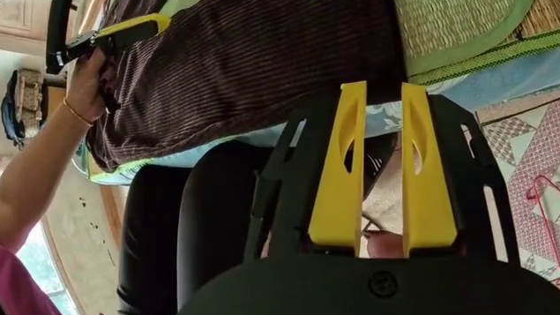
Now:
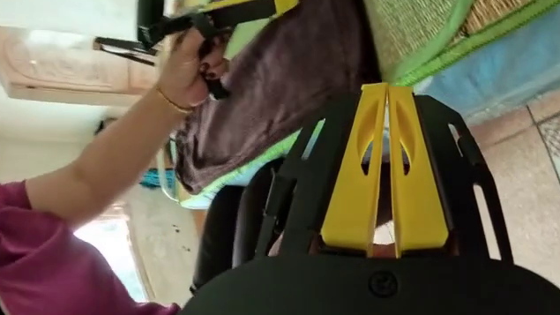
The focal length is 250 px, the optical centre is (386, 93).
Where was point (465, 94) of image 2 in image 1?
[490, 94]
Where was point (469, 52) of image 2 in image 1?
[518, 55]
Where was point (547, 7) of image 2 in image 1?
out of view
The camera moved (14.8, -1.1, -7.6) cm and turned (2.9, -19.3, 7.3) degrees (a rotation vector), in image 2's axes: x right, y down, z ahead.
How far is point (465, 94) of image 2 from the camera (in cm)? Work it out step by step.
In image 1: (490, 94)
Lens distortion: too large to triangulate
Estimated depth: about 36.8 cm
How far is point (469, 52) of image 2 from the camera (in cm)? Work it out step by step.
In image 1: (518, 55)
Lens distortion: too large to triangulate
Estimated depth: about 30.4 cm
